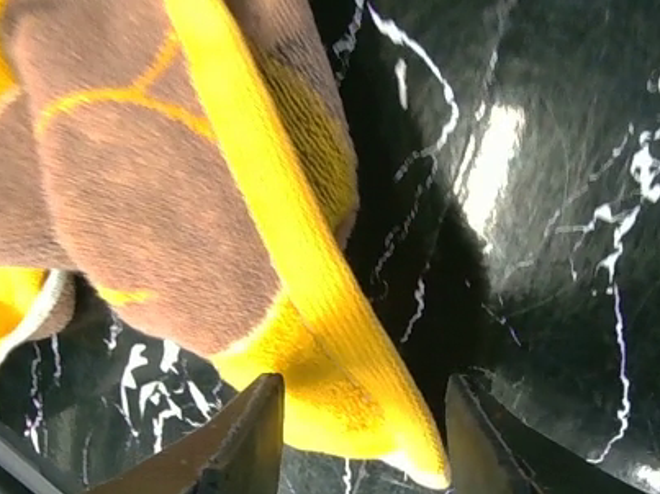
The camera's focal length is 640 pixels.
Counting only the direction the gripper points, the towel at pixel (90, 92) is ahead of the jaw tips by 4.9 centimeters.
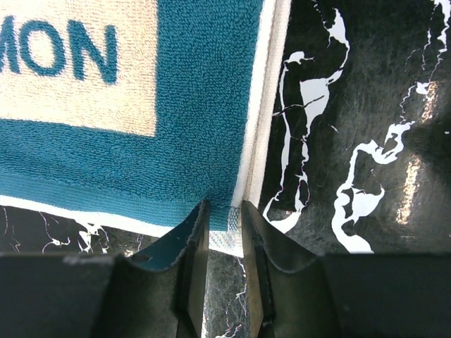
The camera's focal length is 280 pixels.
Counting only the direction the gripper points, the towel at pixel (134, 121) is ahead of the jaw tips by 3.2 centimeters.
